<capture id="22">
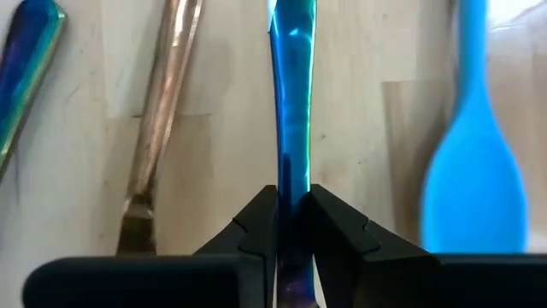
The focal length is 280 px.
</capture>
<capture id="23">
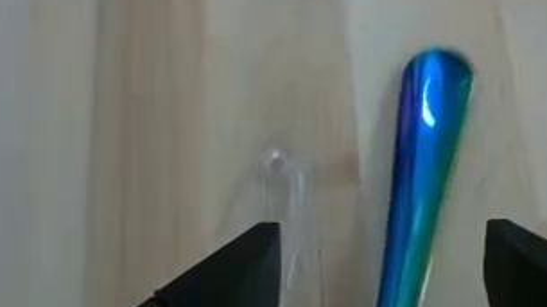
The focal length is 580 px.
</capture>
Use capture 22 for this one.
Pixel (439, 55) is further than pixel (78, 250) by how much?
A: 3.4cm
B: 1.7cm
A
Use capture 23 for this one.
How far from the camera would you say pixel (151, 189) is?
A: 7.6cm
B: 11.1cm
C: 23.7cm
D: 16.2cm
D
